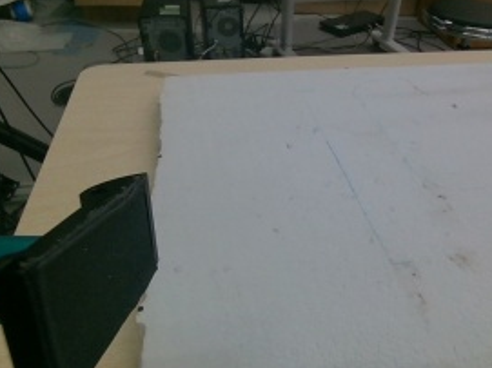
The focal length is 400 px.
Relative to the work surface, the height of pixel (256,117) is 0.000m.
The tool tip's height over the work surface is 0.110m.
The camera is 0.186m above the work surface.
